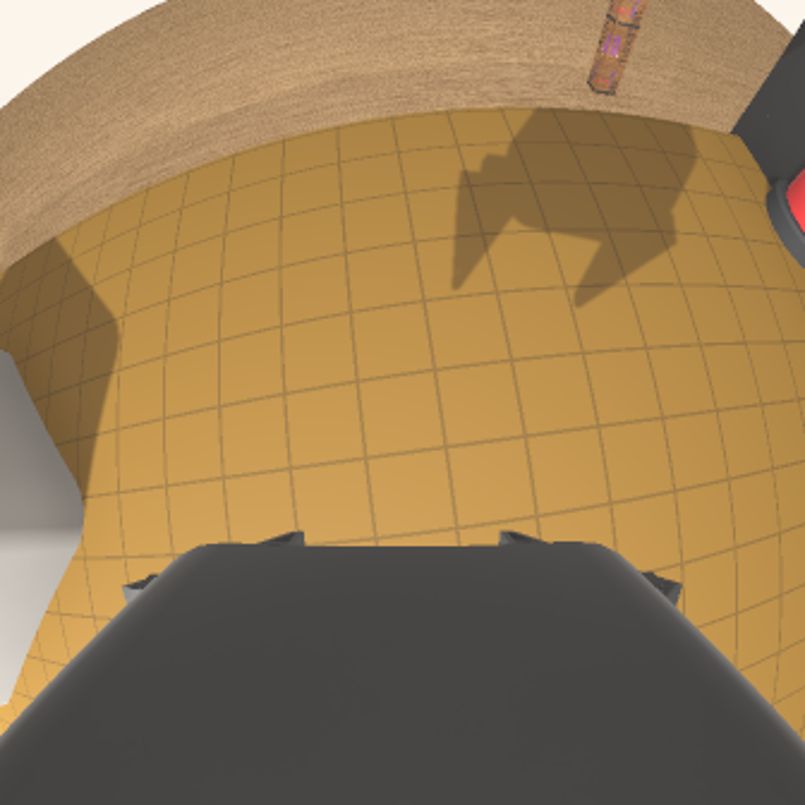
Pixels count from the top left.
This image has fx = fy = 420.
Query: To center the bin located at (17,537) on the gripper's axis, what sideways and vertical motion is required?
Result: 0.211 m to the left, 0.028 m down
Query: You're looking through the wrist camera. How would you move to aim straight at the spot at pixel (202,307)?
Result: 0.119 m to the left, 0.088 m up
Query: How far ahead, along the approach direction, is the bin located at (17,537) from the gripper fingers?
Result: 0.035 m
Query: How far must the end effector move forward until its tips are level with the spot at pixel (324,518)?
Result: 0.078 m
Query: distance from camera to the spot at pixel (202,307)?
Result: 0.219 m
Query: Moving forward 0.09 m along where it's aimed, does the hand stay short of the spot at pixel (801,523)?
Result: no
